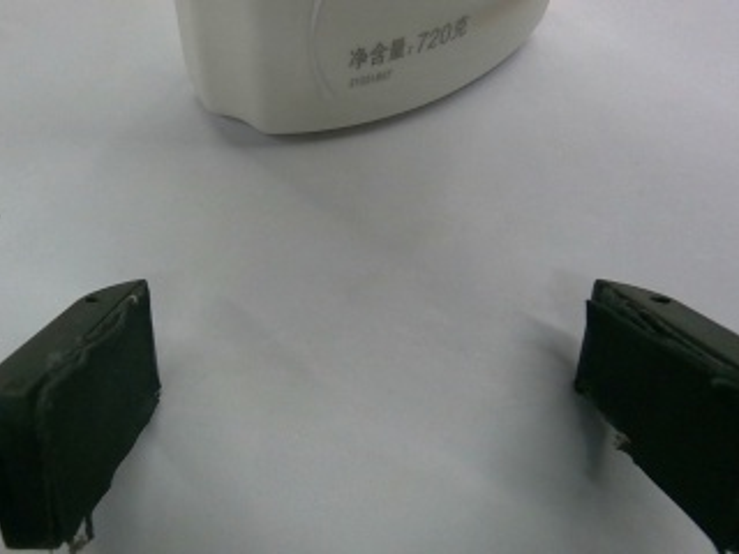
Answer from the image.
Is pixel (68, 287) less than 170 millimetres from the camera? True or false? true
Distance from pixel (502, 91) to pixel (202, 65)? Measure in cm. Just about 7.9 centimetres.
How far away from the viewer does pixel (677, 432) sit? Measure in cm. Approximately 7.2 centimetres.
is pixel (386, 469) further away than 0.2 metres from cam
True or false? false
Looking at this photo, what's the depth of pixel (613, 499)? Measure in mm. Somewhere near 96 millimetres.
